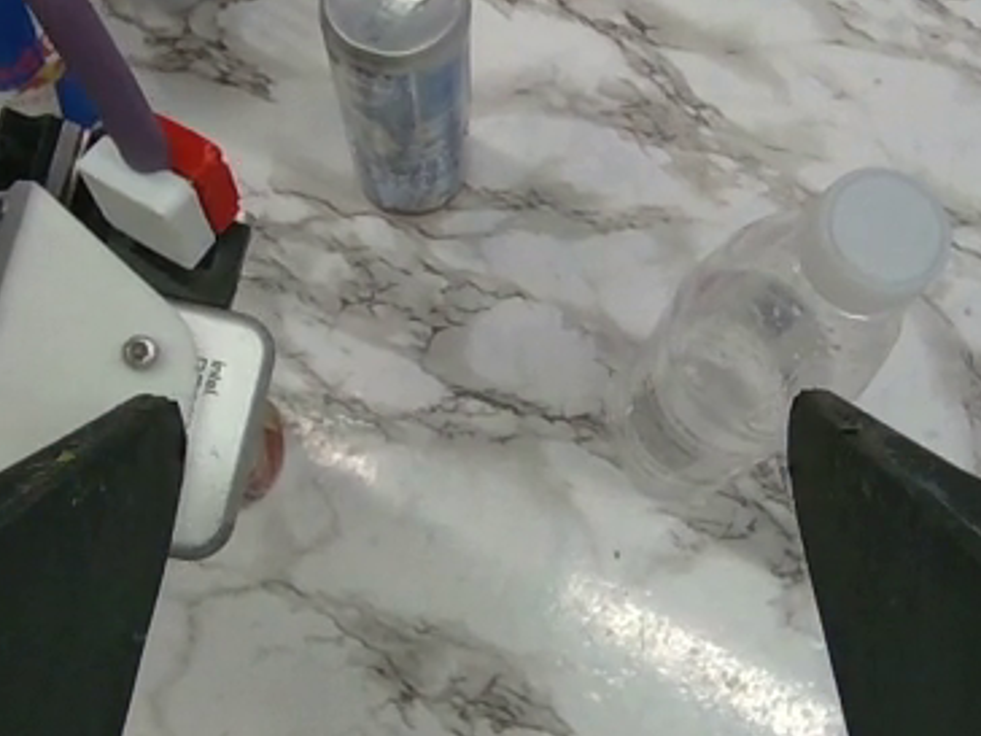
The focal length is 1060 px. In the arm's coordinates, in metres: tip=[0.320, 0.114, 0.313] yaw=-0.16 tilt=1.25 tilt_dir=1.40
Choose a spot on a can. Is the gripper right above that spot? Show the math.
Can: pixel (394, 4)
Going straight down, the gripper lands at: (475, 600)
Gap right in the image ~ -0.029 m
Gap up in the image ~ 0.179 m
Image right, in the arm's axes = (cos(yaw), sin(yaw)) = (cos(-0.16), sin(-0.16)) = (0.987, -0.159)
Image up, in the arm's axes = (-sin(yaw), cos(yaw)) = (0.159, 0.987)
Move = gap right * image right + gap up * image up = -0.029 * (0.987, -0.159) + 0.179 * (0.159, 0.987) = (0.000, 0.181) m
Goal = tip + move = (0.320, 0.114) + (0.000, 0.181) = (0.320, 0.295) m
Length of the move = sqrt(0.000**2 + 0.181**2) = 0.181 m
Lined up (within 0.02 m)? 0.181 >= 0.02, so no
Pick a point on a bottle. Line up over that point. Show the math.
Bottle: pixel (796, 305)
Going straight down, the gripper lands at: (475, 600)
Gap right in the image ~ 0.080 m
Gap up in the image ~ 0.053 m
Image right, in the arm's axes = (cos(yaw), sin(yaw)) = (cos(-0.16), sin(-0.16)) = (0.987, -0.159)
Image up, in the arm's axes = (-sin(yaw), cos(yaw)) = (0.159, 0.987)
Move = gap right * image right + gap up * image up = 0.080 * (0.987, -0.159) + 0.053 * (0.159, 0.987) = (0.087, 0.040) m
Goal = tip + move = (0.320, 0.114) + (0.087, 0.040) = (0.407, 0.154) m
Length of the move = sqrt(0.087**2 + 0.040**2) = 0.096 m
Already lined up (within 0.02 m)? 0.096 >= 0.02, so no
